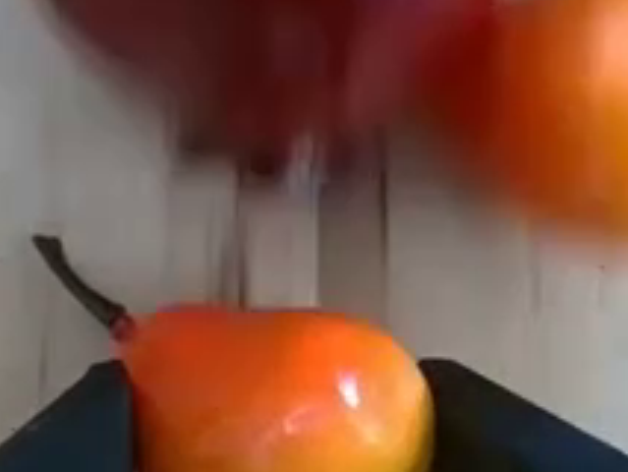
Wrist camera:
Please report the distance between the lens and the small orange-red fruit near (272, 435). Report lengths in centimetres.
around 8.5 cm
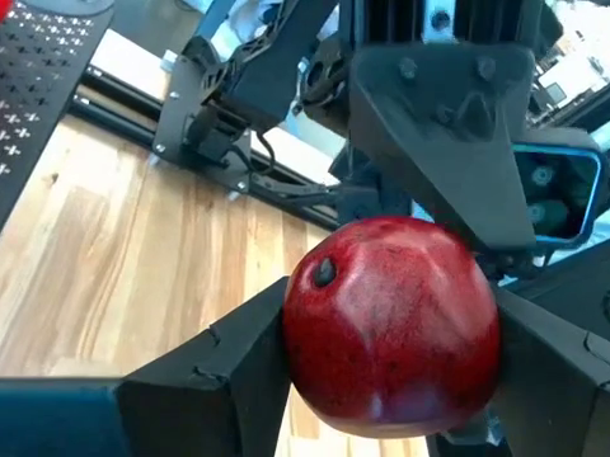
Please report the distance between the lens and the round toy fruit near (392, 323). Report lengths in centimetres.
around 7.6 cm
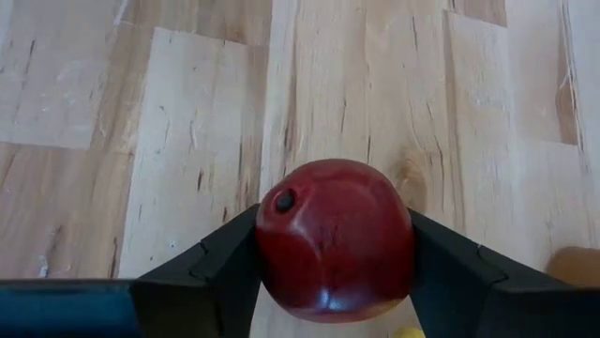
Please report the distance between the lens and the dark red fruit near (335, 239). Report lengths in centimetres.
around 7.7 cm
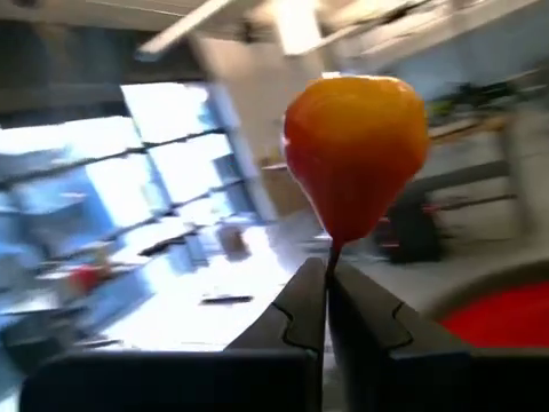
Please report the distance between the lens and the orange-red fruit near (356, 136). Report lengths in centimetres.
around 8.2 cm
